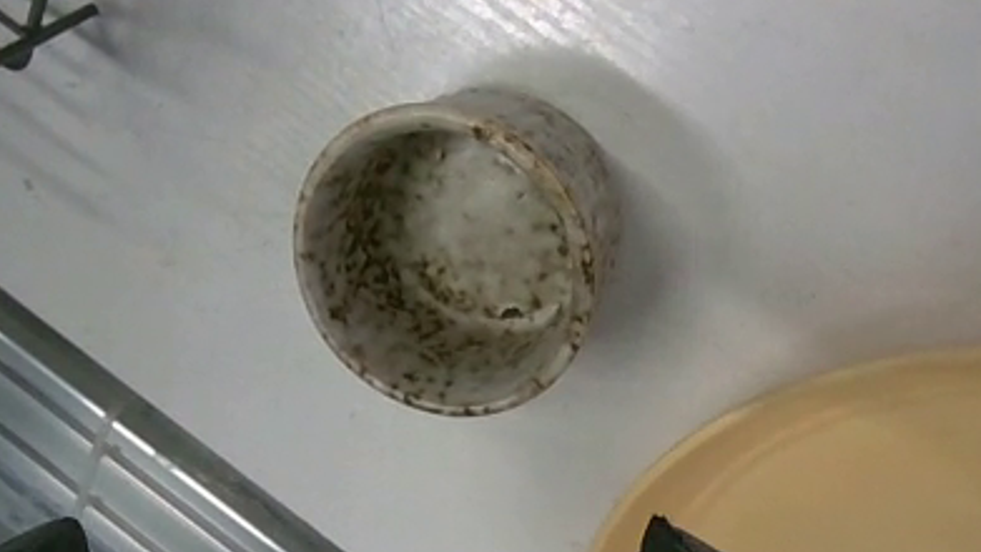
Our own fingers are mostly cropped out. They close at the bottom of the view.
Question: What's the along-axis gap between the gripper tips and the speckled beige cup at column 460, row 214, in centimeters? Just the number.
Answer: 11.7

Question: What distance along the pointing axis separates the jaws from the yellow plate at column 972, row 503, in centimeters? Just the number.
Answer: 5.1

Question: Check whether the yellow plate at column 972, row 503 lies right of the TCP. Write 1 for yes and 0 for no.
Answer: 1

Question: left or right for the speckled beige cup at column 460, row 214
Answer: right

